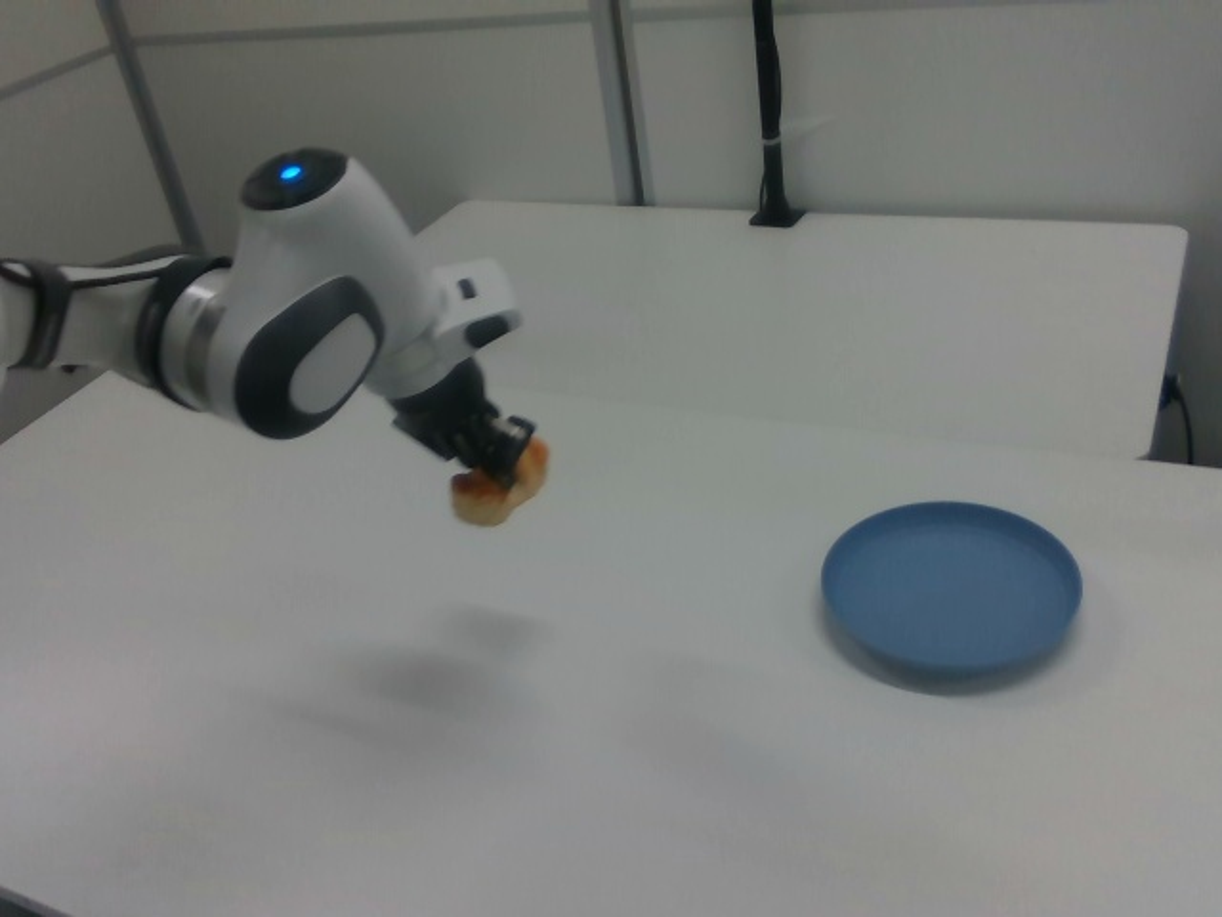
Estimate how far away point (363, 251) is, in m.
0.731
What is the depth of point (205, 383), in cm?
71.6
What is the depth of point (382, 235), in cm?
74.0
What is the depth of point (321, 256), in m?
0.712
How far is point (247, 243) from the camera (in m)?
0.710
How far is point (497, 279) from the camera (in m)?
0.835
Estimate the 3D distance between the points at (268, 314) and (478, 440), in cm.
25.3
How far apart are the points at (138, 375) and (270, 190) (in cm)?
15.8
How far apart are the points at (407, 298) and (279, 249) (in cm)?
10.2
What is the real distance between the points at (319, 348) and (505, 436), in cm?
22.8
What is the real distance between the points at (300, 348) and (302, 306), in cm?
2.7
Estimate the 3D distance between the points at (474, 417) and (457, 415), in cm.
2.2
